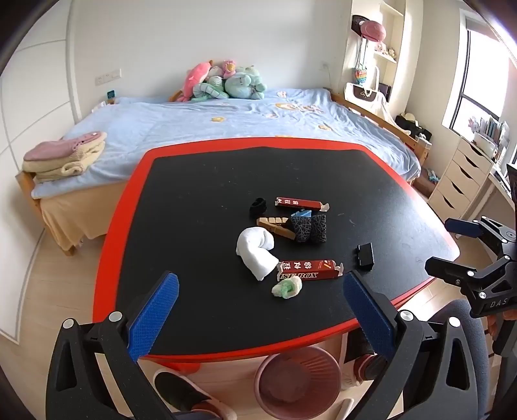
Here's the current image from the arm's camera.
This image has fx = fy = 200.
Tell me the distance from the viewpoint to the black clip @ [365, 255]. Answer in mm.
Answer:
Maybe 271 mm.
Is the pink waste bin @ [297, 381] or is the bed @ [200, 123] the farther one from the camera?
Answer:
the bed
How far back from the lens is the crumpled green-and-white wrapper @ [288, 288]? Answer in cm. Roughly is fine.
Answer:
The crumpled green-and-white wrapper @ [288, 288] sits about 22 cm away.
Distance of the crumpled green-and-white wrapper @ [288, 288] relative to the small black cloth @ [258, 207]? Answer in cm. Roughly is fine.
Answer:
14 cm or so.
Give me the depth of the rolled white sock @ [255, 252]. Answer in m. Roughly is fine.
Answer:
Approximately 0.22 m.
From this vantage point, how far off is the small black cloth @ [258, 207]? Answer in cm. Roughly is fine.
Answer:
Roughly 31 cm from the viewpoint.
